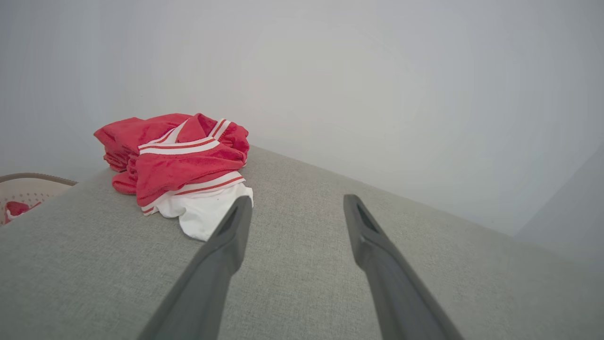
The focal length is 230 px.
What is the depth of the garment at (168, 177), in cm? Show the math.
Actual size ~ 15.4 cm
Edge pixels: (112, 182), (239, 173)
Apparent size = sqrt((239 - 112)**2 + (182 - 173)**2) = 127 px
Distance = focal length * actual size / apparent size = 230 * 15.4 / 127 = 27.9 cm
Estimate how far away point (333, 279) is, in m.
0.245
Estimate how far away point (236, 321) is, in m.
0.193
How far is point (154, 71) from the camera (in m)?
0.546
